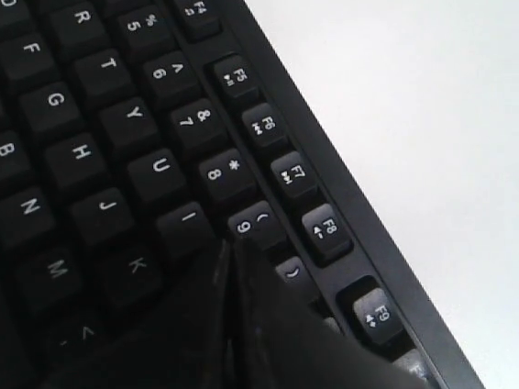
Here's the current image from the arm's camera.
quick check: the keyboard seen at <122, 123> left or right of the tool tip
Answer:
Left
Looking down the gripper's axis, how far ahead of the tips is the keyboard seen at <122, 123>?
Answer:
About 3.4 cm
